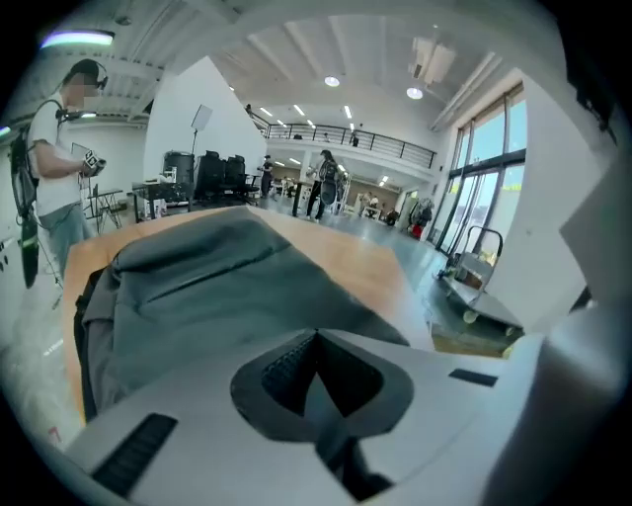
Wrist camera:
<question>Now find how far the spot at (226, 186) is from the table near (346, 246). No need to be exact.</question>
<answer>approx. 3.4 m</answer>
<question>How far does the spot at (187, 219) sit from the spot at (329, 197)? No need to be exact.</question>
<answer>approx. 2.4 m</answer>
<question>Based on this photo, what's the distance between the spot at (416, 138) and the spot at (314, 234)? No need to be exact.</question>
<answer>approx. 6.7 m</answer>
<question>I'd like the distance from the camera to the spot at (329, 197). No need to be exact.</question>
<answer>approx. 2.6 m</answer>
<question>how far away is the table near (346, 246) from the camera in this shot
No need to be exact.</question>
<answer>approx. 0.6 m</answer>
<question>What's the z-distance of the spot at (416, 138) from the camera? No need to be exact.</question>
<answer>approx. 4.1 m</answer>
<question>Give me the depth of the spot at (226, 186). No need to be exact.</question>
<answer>approx. 2.8 m</answer>
